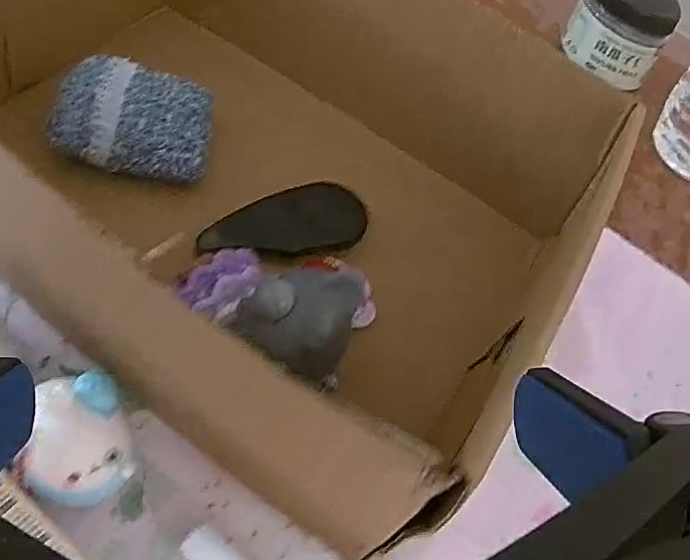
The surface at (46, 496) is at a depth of 24.0 centimeters.
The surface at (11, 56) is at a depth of 34.4 centimeters.
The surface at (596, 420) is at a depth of 10.5 centimeters.
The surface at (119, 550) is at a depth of 25.9 centimeters.
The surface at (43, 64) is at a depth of 37.3 centimeters.
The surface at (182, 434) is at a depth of 28.2 centimeters.
